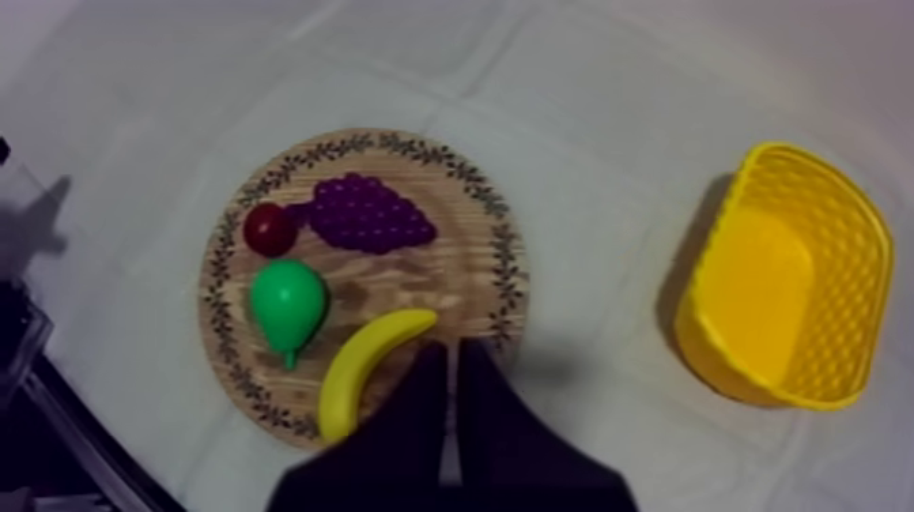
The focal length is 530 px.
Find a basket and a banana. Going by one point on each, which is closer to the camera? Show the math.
Basket: at (782, 293), depth ≈ 46.0 cm
Banana: at (348, 371), depth ≈ 39.9 cm
Compare the depths: 39.9 < 46.0
Closer: banana
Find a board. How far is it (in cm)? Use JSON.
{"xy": [483, 293], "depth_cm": 45.1}
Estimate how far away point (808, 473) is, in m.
0.406
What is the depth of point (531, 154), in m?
0.505
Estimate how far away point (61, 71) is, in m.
0.559
